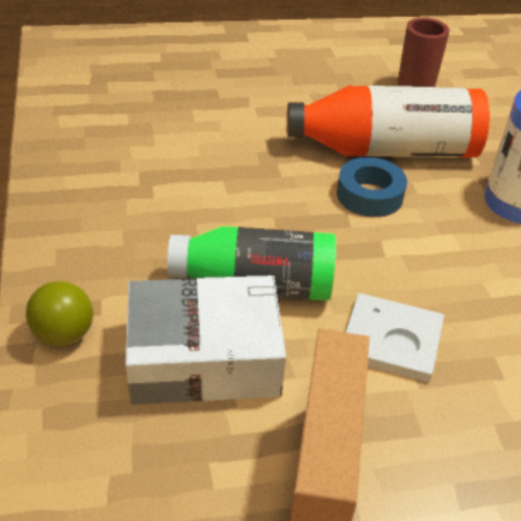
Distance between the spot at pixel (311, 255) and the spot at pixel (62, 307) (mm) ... 167
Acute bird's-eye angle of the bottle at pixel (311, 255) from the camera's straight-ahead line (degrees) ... 89
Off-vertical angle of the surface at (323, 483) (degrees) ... 90
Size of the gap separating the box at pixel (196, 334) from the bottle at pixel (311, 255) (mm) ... 6
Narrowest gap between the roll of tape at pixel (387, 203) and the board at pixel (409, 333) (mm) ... 98
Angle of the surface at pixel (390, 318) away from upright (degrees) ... 90
